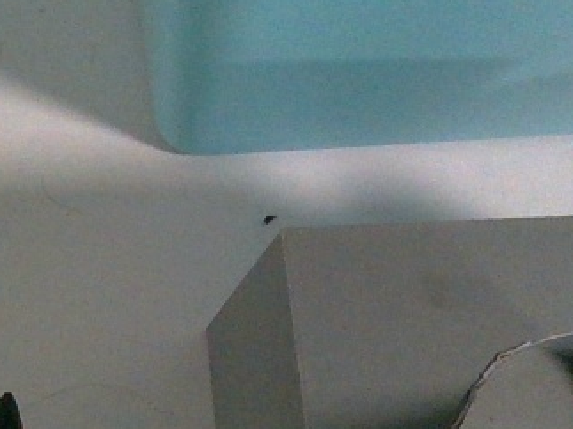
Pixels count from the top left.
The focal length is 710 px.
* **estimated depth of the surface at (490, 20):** 5.3 inches
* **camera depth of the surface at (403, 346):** 4.0 inches
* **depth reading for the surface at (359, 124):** 7.3 inches
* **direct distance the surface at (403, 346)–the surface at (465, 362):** 0.4 inches
